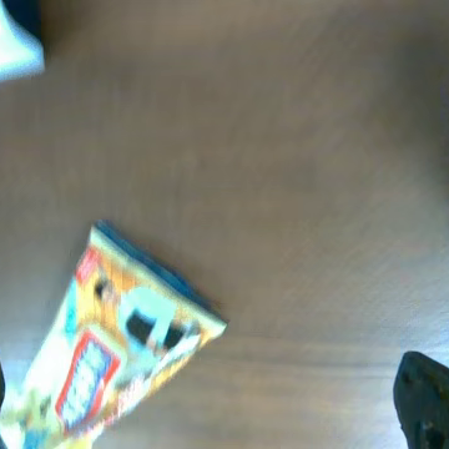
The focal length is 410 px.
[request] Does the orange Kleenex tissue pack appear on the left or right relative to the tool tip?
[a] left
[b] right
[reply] [a] left
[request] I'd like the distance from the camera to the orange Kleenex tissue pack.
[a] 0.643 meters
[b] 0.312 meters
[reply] [b] 0.312 meters
